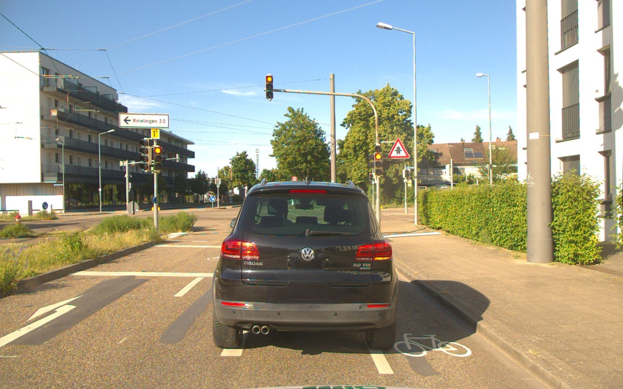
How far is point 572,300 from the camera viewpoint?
698 centimetres

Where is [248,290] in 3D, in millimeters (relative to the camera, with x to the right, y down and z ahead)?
(-606, 837, 4635)

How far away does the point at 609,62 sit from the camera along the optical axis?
1534 cm

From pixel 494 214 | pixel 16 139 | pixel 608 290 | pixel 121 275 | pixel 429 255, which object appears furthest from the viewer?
pixel 16 139

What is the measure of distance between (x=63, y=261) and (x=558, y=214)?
33.7ft

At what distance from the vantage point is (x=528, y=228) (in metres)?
11.5

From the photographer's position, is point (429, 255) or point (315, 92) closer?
point (429, 255)

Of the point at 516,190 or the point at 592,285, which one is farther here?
the point at 516,190

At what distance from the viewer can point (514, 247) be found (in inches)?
530

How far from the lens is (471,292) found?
25.6 ft

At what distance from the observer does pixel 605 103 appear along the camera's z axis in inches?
596

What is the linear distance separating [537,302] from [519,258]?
4.87 meters

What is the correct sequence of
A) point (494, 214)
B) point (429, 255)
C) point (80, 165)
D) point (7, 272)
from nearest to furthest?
point (7, 272) → point (429, 255) → point (494, 214) → point (80, 165)

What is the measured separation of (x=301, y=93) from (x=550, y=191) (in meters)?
11.0

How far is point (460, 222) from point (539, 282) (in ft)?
29.5

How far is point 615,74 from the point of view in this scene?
14535mm

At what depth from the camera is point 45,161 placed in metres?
56.2

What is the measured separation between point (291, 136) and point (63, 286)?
195 feet

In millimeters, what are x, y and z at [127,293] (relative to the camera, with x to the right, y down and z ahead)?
(-2912, 1499, 8055)

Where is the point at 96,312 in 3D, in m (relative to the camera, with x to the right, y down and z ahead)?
(-2.87, 1.51, 6.85)

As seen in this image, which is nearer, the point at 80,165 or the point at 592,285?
the point at 592,285

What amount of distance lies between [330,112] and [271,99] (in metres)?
32.8

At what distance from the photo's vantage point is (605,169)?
15393 millimetres
